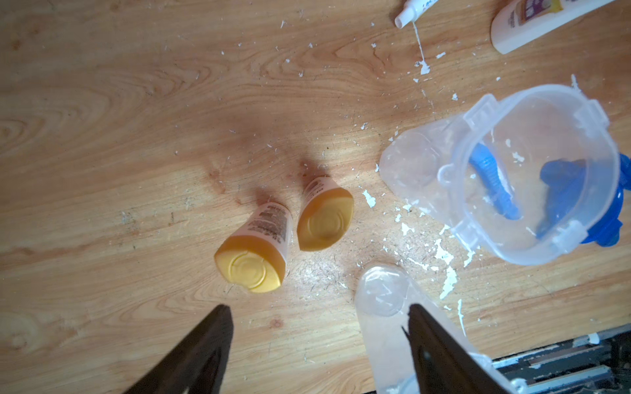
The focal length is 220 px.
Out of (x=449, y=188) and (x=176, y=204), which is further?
(x=176, y=204)

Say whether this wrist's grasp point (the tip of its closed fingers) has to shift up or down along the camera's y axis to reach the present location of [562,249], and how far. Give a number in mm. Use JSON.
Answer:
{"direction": "up", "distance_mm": 21}

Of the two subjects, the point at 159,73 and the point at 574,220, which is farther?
the point at 159,73

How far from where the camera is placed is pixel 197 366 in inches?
2.88

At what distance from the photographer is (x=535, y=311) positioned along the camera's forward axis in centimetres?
27.8

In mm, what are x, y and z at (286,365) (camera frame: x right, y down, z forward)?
(-40, 199, 268)

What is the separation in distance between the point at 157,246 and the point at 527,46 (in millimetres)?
447

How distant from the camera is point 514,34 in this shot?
0.208 m

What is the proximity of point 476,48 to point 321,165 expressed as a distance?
199 mm

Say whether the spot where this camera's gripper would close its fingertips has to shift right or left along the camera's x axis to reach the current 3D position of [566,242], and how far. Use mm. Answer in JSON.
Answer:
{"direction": "right", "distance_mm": 133}

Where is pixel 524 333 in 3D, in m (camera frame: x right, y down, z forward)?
(0.262, 0.171, 0.282)

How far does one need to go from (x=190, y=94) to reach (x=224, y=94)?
0.034m

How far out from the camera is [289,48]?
0.727ft

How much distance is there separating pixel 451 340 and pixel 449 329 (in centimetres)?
26.1

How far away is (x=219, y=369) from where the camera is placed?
0.086 meters

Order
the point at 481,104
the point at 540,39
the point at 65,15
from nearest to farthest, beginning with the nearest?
1. the point at 481,104
2. the point at 65,15
3. the point at 540,39

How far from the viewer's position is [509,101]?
10.4 cm

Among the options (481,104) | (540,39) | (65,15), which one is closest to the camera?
(481,104)

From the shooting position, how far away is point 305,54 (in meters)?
0.223

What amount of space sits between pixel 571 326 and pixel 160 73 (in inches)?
21.89

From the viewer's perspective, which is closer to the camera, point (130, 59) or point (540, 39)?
point (130, 59)

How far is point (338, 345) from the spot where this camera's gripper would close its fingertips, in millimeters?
216

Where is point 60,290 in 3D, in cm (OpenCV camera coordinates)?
(-28.1, 10.2, 24.1)

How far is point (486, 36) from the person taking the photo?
232 mm

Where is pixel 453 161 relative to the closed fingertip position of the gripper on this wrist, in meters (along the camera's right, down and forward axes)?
(0.067, -0.064, 0.015)

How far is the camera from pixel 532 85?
0.791 feet

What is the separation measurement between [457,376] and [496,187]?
9.79 inches
